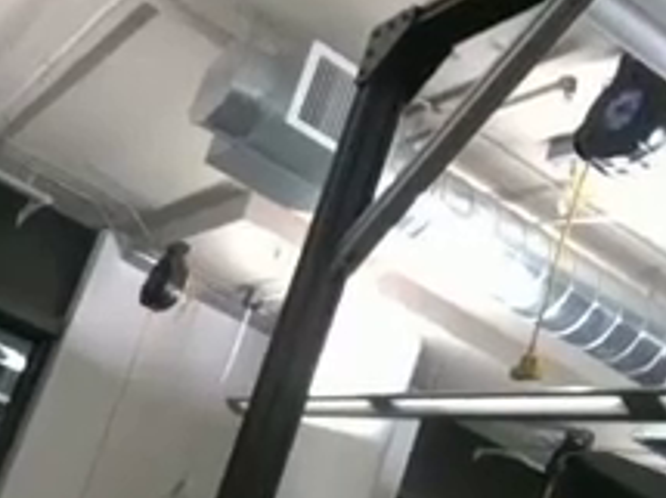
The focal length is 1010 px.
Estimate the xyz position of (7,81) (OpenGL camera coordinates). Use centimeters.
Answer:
(-149.3, 78.1, -450.5)

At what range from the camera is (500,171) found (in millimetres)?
3856

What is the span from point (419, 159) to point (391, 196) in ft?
0.13

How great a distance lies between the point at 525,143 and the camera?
374.9cm

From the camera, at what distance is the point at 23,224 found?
5.57 metres

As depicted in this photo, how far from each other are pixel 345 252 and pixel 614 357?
10.984 ft

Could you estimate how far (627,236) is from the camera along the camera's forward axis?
3907mm

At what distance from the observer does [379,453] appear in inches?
226.36

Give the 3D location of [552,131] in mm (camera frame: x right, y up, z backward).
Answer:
(707, 386, -3624)

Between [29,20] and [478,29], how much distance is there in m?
3.48

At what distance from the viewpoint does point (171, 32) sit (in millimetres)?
3760

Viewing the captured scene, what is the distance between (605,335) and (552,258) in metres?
0.39

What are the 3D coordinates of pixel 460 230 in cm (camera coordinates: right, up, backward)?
(42.3, 5.9, -371.0)

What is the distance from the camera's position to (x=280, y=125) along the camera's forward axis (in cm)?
341.0

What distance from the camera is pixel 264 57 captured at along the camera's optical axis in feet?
11.39

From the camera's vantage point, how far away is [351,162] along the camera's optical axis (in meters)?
0.89
